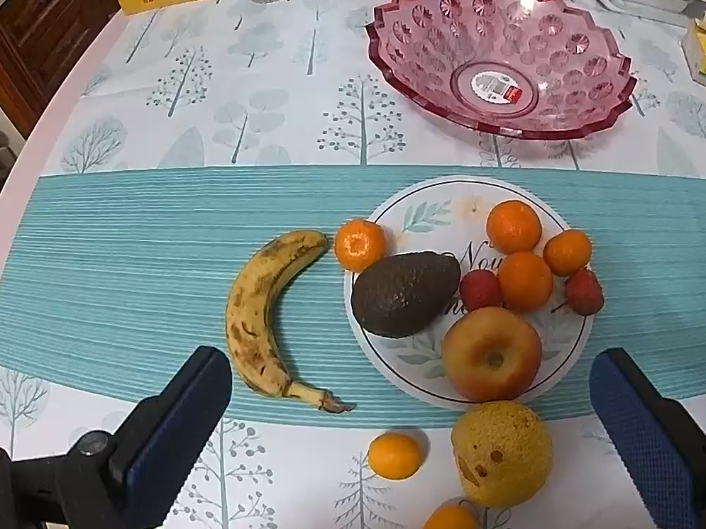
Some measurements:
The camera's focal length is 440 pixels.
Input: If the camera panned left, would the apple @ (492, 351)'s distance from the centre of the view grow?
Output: yes
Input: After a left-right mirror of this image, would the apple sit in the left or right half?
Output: left
